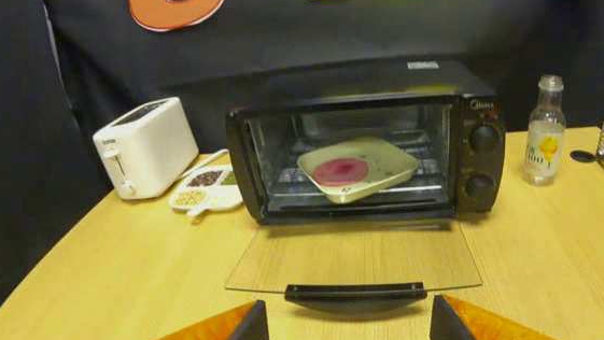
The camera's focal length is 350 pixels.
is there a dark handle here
Yes
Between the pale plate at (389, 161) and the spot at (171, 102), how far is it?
47.8 cm
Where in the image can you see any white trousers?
I don't see the white trousers anywhere in the frame.
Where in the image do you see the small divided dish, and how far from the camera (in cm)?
(205, 188), 59.1 cm
